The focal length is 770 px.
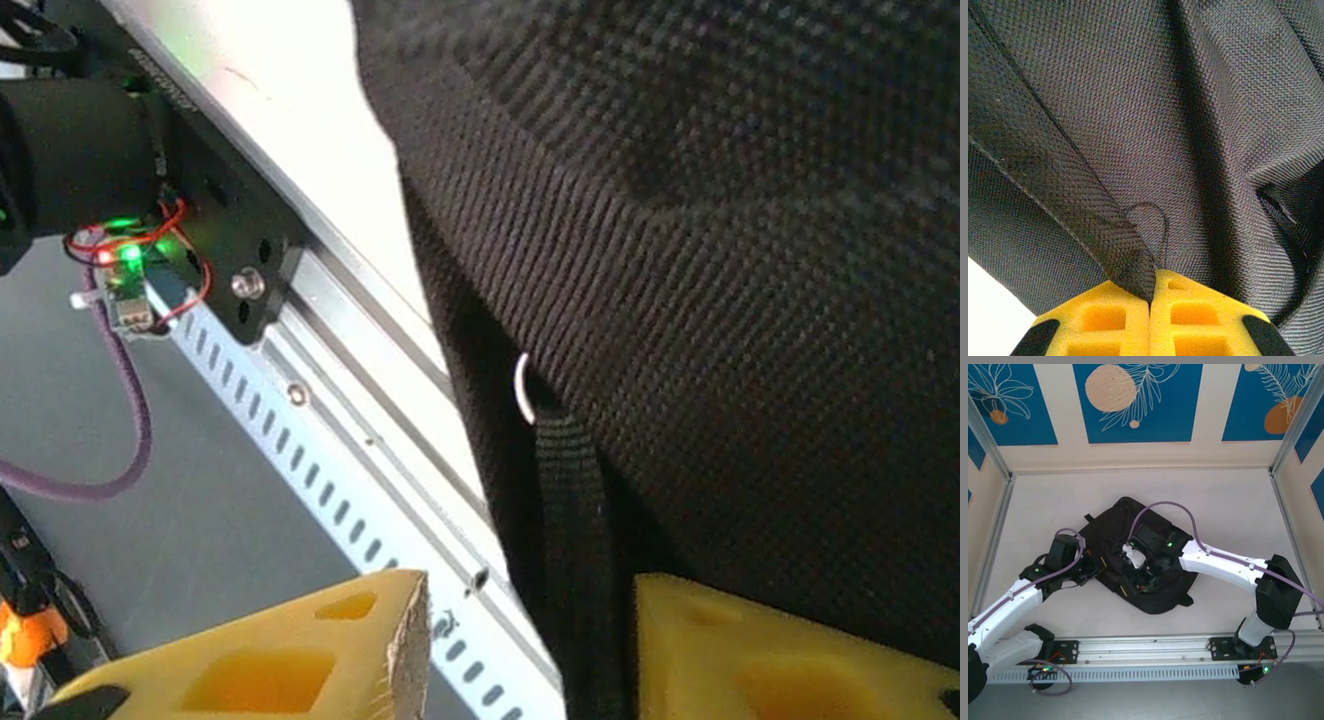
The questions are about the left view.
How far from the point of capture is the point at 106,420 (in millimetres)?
475

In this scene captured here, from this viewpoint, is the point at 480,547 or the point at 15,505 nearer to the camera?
the point at 480,547

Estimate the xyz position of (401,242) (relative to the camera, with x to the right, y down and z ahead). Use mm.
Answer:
(-27, -41, 272)

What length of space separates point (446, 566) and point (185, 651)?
243 millimetres

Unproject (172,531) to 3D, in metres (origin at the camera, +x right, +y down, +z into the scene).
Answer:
(-0.179, 0.100, 0.461)

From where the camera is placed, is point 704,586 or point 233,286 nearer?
point 704,586

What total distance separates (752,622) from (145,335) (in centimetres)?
35.6

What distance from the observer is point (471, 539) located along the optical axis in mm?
295

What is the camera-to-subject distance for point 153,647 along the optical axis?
0.533 metres

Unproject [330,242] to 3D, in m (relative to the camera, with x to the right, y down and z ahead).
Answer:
(-0.057, -0.045, 0.297)

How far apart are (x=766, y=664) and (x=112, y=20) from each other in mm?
375

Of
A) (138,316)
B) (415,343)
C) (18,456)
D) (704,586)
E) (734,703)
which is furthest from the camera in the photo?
(18,456)

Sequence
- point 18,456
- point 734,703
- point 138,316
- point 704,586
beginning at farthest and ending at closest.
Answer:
point 18,456 → point 138,316 → point 704,586 → point 734,703

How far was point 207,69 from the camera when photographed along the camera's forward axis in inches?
12.31

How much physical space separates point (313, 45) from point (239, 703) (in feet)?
0.806

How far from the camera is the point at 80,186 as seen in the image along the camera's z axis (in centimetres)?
30.2

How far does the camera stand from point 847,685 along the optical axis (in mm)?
67

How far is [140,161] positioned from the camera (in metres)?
0.317

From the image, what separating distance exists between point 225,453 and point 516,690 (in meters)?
0.188

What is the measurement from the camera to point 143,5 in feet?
1.075

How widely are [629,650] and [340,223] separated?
0.228m

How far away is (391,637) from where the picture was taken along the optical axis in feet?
0.245

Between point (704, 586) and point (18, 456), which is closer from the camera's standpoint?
point (704, 586)
